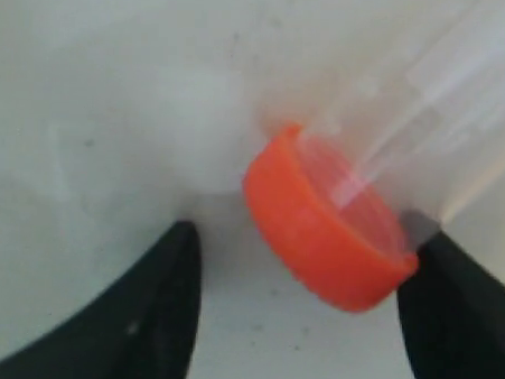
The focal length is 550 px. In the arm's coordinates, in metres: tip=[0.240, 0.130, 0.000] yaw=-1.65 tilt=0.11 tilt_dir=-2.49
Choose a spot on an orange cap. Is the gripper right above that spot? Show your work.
Orange cap: pixel (320, 241)
Where the gripper would land: (296, 251)
Offset right in the image ≈ 0.001 m
Offset up in the image ≈ 0.024 m
Image right, in the arm's axes = (cos(yaw), sin(yaw)) = (cos(-1.65), sin(-1.65)) = (-0.079, -0.997)
Image up, in the arm's axes = (-sin(yaw), cos(yaw)) = (0.997, -0.079)
Move = offset right × image right + offset up × image up = 0.001 × (-0.079, -0.997) + 0.024 × (0.997, -0.079) = (0.024, -0.003) m
New position = tip + move = (0.240, 0.130) + (0.024, -0.003) = (0.264, 0.127) m
Length of the move = √(0.024² + (-0.003)²) = 0.024 m
Lined up (within 0.02 m)? 0.024 ≥ 0.02, so no
